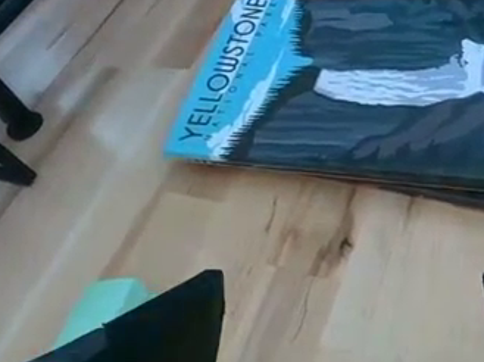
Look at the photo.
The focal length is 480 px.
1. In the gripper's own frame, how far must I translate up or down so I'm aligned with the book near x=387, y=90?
up by 0.027 meters
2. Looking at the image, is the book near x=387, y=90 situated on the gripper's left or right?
right
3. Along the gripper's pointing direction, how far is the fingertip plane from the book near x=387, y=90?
0.203 meters
